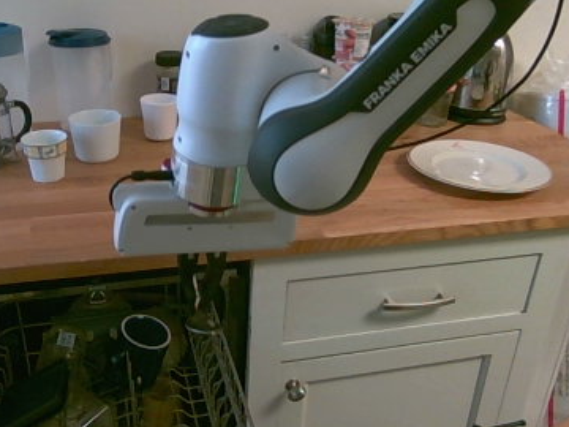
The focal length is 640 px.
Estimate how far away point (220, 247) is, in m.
0.70
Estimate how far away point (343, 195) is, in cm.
51.7
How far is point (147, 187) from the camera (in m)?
0.66
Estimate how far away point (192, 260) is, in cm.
71.4
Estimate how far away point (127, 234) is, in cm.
67.1
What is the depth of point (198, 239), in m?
0.69
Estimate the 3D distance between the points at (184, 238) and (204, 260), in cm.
5.1
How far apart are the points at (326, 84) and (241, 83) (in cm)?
7.5
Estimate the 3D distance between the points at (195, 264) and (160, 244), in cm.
5.7
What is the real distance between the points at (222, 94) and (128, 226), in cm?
18.2
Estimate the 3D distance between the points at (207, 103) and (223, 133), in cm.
3.4
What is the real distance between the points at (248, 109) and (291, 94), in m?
0.05
